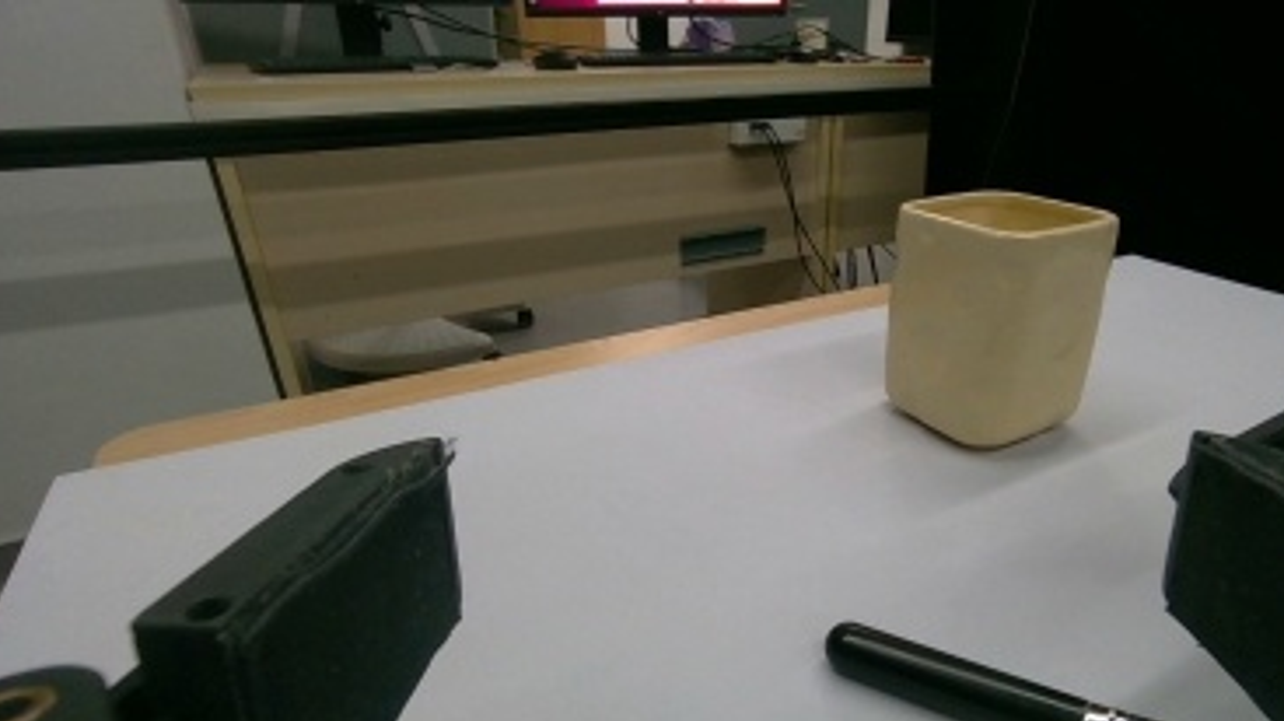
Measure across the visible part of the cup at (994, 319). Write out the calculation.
Actual size ≈ 9.9 cm
Opposite edges: (888, 302), (1092, 336)
Apparent size = √((1092 − 888)² + (336 − 302)²) = 207 px
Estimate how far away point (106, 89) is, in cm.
104.4
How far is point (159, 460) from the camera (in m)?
0.378
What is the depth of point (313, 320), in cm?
134.5
